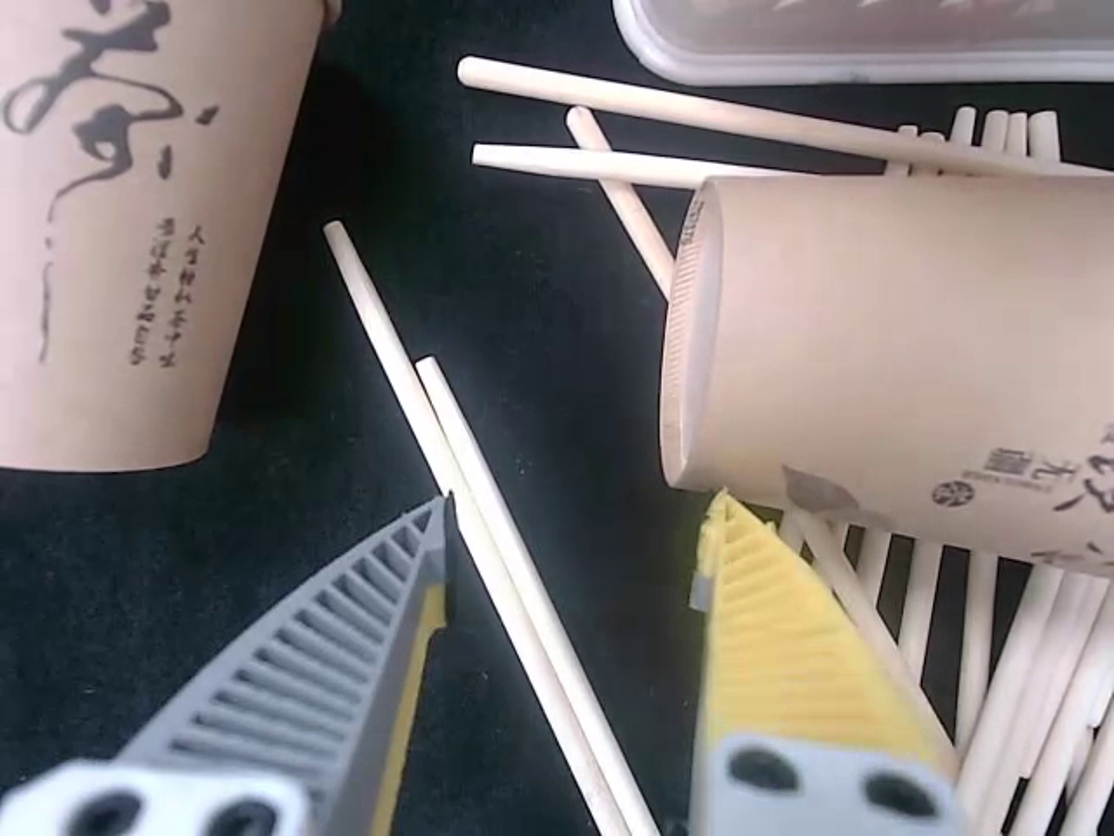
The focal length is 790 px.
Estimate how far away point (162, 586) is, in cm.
17.4
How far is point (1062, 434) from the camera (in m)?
0.11
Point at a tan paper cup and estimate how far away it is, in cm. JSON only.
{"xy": [892, 347], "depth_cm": 11.0}
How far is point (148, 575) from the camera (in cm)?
17.4
